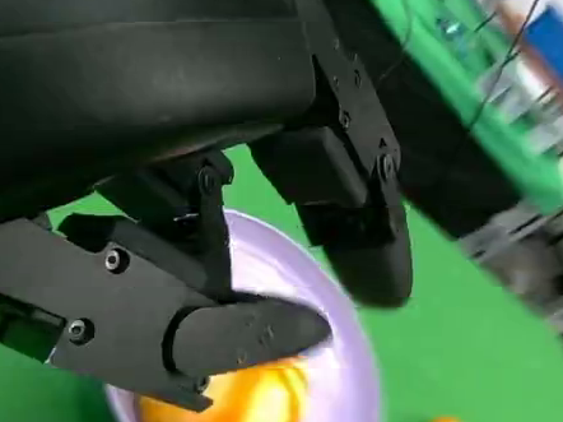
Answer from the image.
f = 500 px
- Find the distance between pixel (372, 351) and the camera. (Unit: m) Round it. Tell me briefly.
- In camera coordinates, pixel (372, 351) has a depth of 0.39 m.
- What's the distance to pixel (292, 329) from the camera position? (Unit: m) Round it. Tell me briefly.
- The range from the camera to pixel (292, 329) is 0.13 m.
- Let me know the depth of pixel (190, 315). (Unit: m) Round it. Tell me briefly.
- Pixel (190, 315) is at a depth of 0.10 m.
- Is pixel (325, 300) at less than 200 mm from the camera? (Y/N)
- N.
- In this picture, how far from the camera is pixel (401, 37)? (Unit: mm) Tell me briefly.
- Pixel (401, 37) has a depth from the camera of 863 mm.
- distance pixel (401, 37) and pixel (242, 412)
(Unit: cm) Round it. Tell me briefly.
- Measured in 3D, the distance from pixel (401, 37) to pixel (242, 412) is 77 cm.
